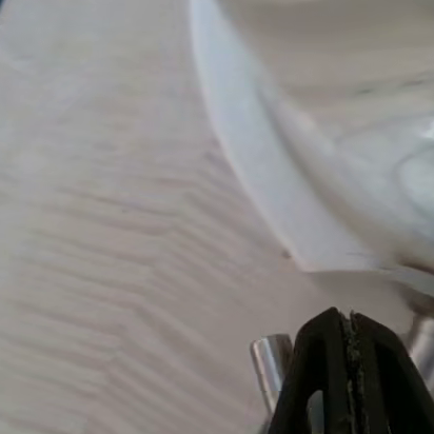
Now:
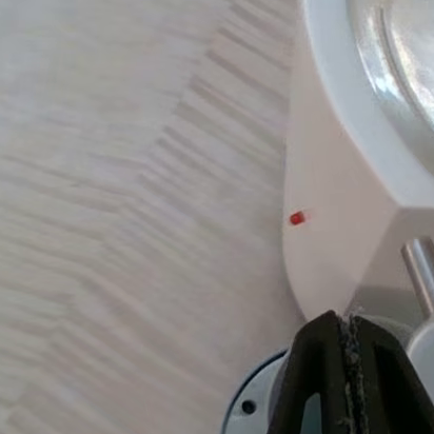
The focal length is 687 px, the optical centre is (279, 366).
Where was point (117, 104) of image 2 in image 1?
[162, 121]
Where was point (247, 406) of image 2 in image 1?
out of view
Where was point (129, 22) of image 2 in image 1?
[171, 32]
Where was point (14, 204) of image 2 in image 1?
[69, 237]
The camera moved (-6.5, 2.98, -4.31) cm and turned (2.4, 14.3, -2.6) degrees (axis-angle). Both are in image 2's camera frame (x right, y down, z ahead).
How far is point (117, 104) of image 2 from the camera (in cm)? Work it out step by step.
Same point in image 1: (162, 121)
Lens distortion: small
Without the rotation = (162, 121) rotated by (-2.4, -14.3, 2.6) degrees = (-11, 127)
Parallax in x = -11 - 117 = -128 px
Pixels from centre = -11 - 279 = -290 px
Depth = (focal length * move right - pixels from centre * move ahead) / parallax = (687 * (-6.5) - (-290) * (-4.31)) / (-128) = (-4465.5 - 1249.9) / (-128) = -5715.4 / (-128) = 44.7 cm
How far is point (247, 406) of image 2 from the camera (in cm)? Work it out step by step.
Same point in image 1: out of view, so can't triangulate
Depth: about 37.5 cm
